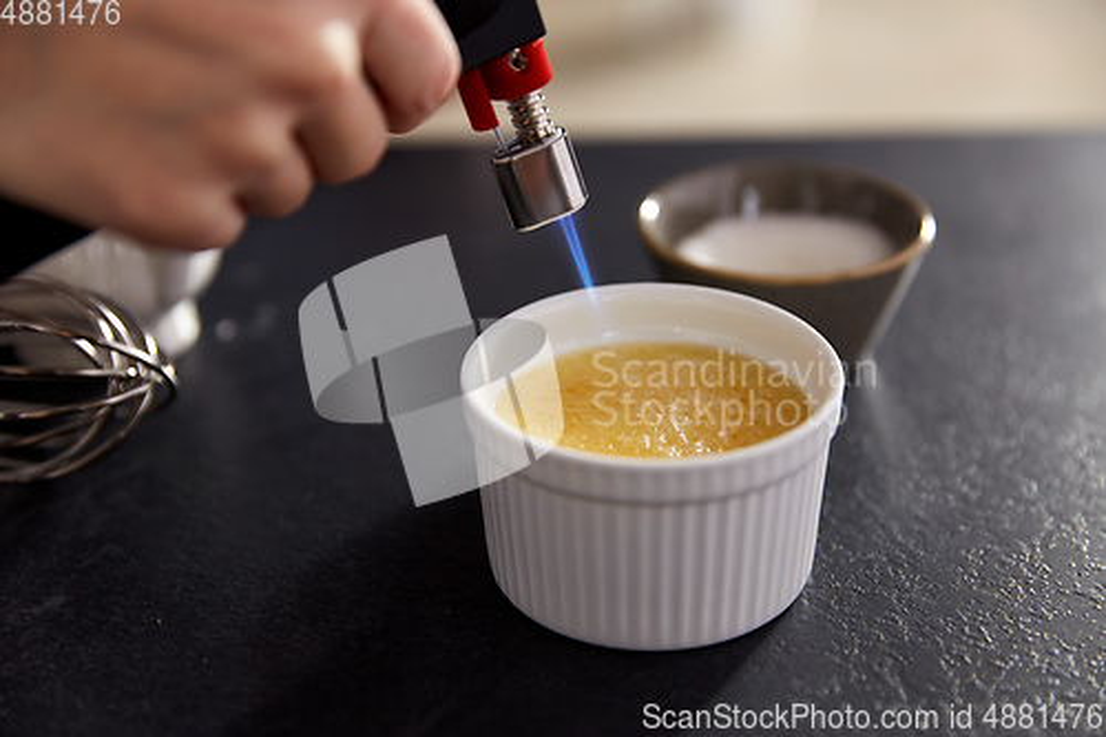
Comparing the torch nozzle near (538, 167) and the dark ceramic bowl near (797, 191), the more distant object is the dark ceramic bowl.
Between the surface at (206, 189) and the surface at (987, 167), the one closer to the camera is the surface at (206, 189).
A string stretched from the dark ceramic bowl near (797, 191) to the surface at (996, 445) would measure 0.115 m.
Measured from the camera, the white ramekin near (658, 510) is 0.329 m away.
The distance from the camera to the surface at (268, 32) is 0.291 m.
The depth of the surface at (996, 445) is 0.426 m.
